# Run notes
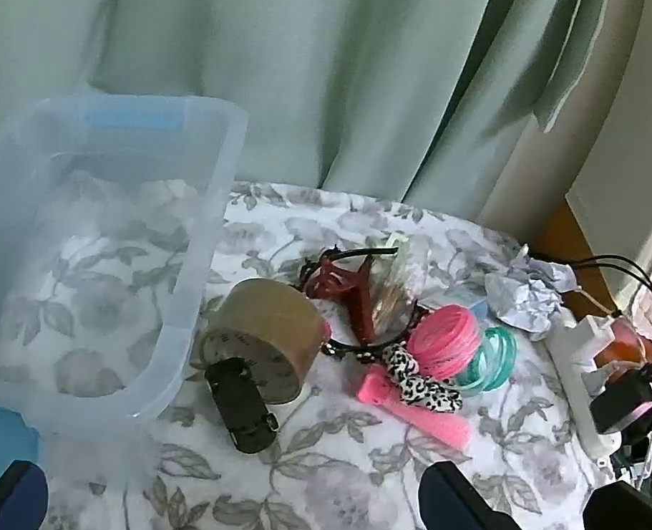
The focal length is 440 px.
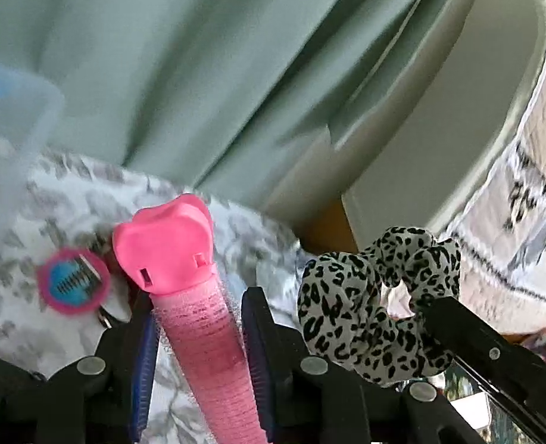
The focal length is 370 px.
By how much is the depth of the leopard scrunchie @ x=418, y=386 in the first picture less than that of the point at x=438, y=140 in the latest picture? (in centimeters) 13.1 cm
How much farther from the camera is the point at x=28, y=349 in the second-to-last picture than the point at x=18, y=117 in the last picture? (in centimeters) 4.7 cm
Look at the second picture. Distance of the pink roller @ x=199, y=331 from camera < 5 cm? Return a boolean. False
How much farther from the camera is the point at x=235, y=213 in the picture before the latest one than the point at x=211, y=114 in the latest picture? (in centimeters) 7.7 cm
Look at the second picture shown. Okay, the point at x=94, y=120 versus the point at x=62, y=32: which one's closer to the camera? The point at x=62, y=32
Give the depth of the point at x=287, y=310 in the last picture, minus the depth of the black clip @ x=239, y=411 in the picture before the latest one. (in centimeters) 15.9 cm
